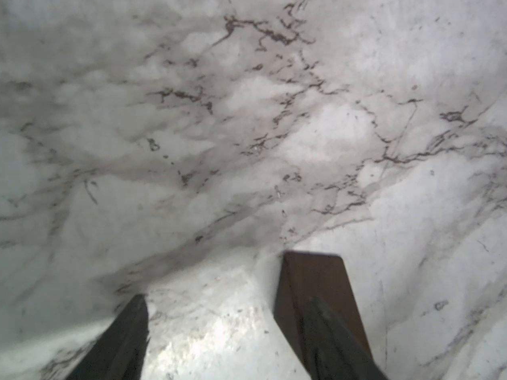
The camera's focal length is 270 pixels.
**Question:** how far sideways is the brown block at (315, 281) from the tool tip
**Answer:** About 3.7 centimetres to the right, I think.

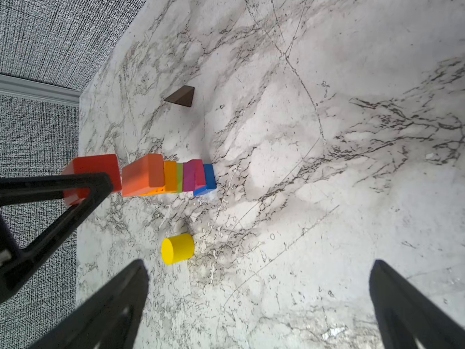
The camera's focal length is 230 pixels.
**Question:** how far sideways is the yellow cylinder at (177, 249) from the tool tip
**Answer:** About 10.0 centimetres to the left, I think.

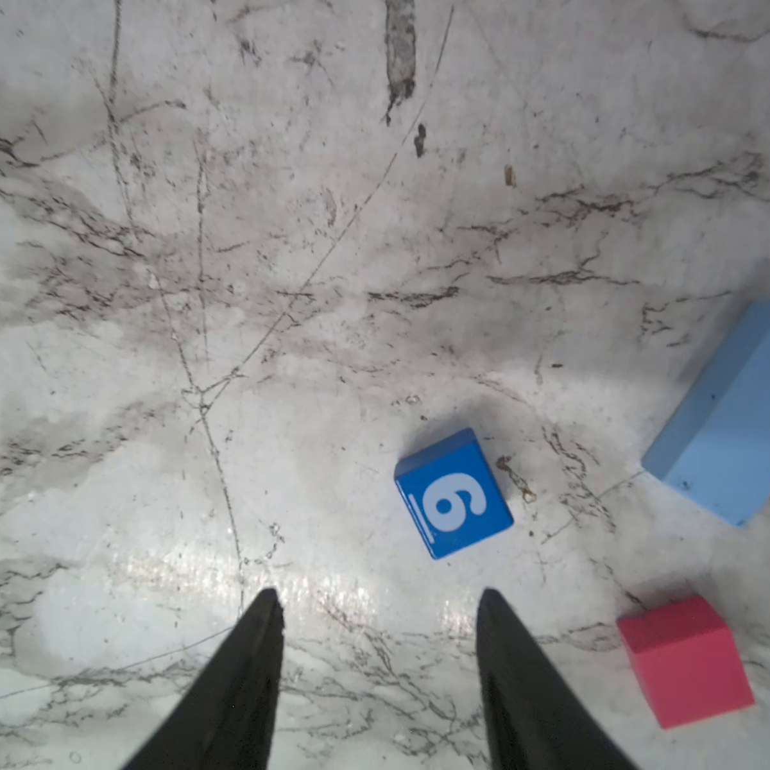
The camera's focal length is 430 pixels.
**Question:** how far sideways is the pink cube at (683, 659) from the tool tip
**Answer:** About 9.9 centimetres to the right, I think.

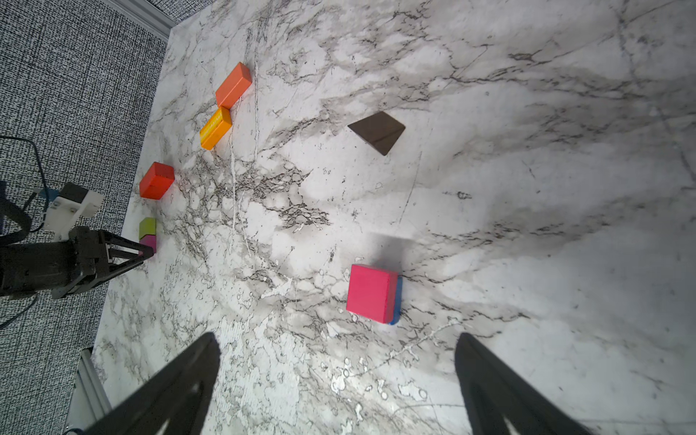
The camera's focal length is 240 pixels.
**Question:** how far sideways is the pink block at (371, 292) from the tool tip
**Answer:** About 2.3 centimetres to the right, I think.

